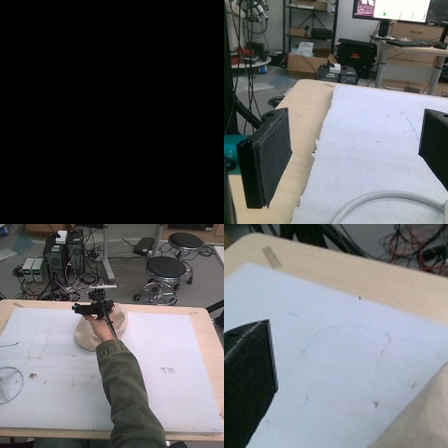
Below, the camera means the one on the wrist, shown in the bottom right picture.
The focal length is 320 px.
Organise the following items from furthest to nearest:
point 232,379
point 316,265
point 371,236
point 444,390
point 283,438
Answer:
point 371,236 > point 316,265 > point 283,438 > point 444,390 > point 232,379

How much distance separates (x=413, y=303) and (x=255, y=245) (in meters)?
0.289

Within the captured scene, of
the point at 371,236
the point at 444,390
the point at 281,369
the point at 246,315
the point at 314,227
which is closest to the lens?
the point at 444,390

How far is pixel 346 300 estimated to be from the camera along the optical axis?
13.14 inches

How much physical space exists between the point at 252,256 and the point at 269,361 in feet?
1.375

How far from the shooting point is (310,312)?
0.339 metres

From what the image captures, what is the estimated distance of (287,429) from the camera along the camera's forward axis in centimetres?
26.0

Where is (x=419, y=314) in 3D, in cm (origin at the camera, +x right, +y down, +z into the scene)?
(8.6, -2.3, 31.9)

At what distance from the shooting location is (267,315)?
357 mm

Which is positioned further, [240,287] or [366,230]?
[366,230]

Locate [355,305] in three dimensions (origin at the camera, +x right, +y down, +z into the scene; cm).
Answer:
(2.0, -3.2, 32.6)

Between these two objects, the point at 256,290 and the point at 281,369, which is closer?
the point at 281,369

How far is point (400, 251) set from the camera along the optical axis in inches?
56.96

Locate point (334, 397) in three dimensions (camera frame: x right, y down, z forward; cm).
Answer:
(0.0, 5.0, 26.5)

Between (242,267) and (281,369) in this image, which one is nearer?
(281,369)

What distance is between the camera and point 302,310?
344 mm

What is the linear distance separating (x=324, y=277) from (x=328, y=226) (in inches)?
38.75

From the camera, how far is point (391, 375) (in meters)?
0.260

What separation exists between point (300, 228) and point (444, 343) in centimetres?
112.7

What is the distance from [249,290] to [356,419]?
0.225 m

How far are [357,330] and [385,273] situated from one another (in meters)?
0.108

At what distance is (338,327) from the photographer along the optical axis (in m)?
0.314

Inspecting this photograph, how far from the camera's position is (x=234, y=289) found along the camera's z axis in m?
0.409
